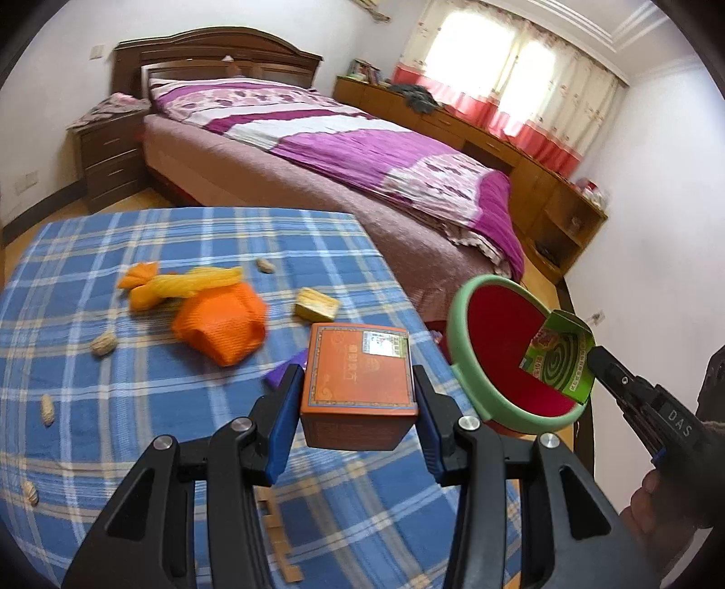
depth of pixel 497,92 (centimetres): 213
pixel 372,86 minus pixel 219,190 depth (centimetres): 159
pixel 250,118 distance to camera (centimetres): 103
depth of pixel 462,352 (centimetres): 29
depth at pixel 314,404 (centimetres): 9
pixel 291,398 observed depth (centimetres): 9
